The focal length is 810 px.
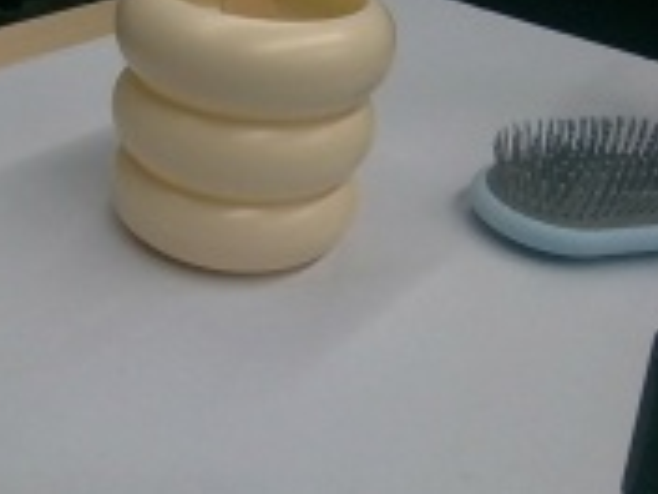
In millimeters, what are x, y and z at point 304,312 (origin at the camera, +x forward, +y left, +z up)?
(311, 10, -25)

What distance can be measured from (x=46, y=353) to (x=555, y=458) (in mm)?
170

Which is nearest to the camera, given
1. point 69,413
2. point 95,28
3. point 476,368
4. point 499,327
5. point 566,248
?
point 69,413

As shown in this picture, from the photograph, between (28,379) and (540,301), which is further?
(540,301)

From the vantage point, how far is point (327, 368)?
28.8 cm

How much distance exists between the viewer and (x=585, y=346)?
33.1 cm

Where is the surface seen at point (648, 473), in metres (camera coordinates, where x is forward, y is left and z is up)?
(0.095, -0.034, -0.025)

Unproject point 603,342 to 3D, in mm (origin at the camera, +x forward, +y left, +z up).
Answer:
(335, -102, -37)

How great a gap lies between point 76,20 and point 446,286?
0.376 m

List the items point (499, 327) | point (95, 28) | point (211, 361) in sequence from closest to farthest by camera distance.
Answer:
1. point (211, 361)
2. point (499, 327)
3. point (95, 28)

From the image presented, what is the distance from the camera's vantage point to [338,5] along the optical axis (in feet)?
1.062

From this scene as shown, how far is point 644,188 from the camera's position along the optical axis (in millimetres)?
396

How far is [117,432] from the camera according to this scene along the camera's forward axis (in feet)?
0.794

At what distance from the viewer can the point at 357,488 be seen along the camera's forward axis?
24.6 centimetres

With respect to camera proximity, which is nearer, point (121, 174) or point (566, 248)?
point (121, 174)

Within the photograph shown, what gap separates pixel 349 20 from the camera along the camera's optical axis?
28.7cm

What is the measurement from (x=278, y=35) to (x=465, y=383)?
0.135 metres

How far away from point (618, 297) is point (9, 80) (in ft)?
1.055

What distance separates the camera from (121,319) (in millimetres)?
286

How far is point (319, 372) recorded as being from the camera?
28.5 cm

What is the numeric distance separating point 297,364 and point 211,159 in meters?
0.078

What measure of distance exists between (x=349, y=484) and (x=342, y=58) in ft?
0.454
